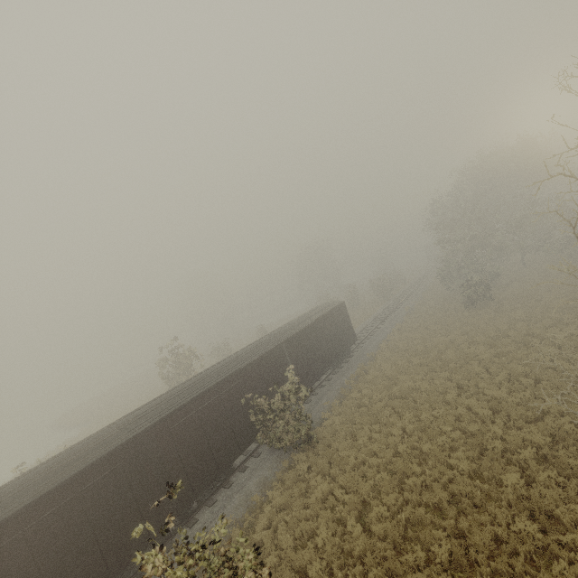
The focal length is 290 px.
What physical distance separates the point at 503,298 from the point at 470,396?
16.7 meters

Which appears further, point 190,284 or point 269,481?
point 190,284

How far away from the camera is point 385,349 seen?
81.3ft

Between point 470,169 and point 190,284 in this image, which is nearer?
point 470,169

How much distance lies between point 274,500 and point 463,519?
23.1 ft

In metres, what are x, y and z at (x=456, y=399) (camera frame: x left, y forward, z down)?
(-8.41, 14.51, 5.55)

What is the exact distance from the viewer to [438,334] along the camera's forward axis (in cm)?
2455

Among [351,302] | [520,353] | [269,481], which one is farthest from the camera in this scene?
[351,302]

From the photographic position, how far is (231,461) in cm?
1334

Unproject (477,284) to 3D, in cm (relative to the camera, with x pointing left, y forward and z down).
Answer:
(-1822, 2797, -48)

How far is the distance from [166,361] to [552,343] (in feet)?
92.5

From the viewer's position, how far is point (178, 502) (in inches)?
441

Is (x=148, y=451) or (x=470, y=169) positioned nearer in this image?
(x=148, y=451)

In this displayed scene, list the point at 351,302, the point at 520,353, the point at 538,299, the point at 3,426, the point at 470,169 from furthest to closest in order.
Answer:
the point at 3,426 → the point at 351,302 → the point at 470,169 → the point at 538,299 → the point at 520,353

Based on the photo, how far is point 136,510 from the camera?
10.1m

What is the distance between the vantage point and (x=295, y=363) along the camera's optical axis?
723 inches

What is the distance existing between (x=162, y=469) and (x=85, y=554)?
2888mm
